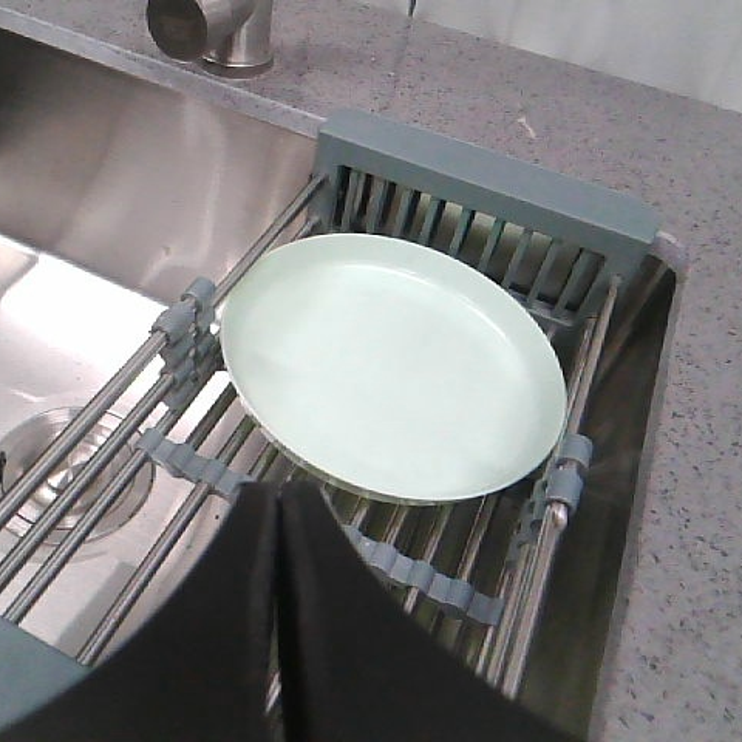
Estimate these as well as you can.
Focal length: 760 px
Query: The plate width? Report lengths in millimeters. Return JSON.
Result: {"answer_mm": 170}
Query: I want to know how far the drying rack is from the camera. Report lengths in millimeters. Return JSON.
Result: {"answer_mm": 414}
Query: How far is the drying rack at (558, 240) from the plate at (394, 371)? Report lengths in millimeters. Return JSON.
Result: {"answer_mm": 120}
